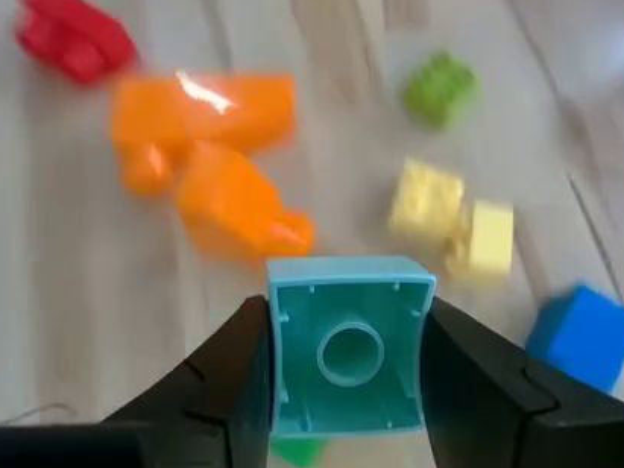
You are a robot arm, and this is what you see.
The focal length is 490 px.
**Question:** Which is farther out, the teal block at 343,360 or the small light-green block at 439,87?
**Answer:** the small light-green block

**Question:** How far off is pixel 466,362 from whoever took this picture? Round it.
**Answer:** 7 cm

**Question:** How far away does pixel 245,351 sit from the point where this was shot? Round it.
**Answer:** 8 cm

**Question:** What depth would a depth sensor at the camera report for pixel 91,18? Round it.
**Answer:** 27 cm

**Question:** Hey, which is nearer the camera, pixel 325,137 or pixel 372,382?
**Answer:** pixel 372,382

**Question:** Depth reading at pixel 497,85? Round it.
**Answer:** 30 cm

